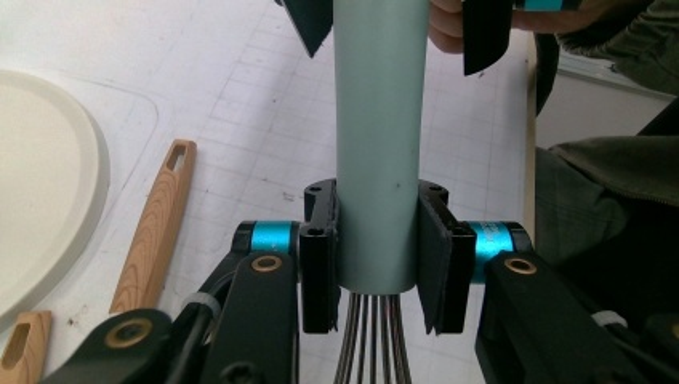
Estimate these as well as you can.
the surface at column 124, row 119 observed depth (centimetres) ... 26.0
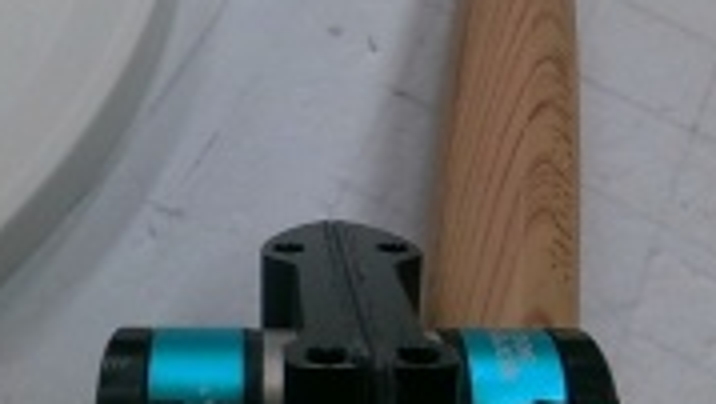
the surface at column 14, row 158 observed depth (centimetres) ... 11.6
